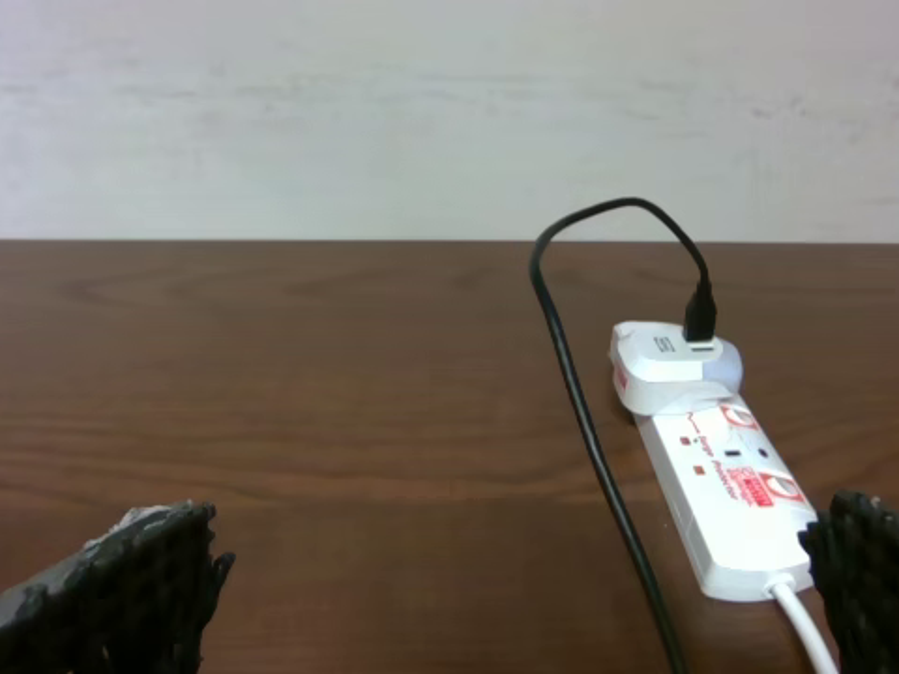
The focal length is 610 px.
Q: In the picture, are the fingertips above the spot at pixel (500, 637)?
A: Yes
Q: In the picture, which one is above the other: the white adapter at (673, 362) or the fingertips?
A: The white adapter at (673, 362)
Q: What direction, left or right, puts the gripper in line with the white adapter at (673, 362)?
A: Right
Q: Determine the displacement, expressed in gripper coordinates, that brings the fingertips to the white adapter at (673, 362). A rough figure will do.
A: Right 10cm, down 8cm, forward 23cm
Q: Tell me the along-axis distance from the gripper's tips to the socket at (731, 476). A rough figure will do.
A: 18cm
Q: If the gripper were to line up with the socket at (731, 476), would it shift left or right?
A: Right
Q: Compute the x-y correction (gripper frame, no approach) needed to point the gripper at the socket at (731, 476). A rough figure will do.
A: Right 12cm, down 12cm
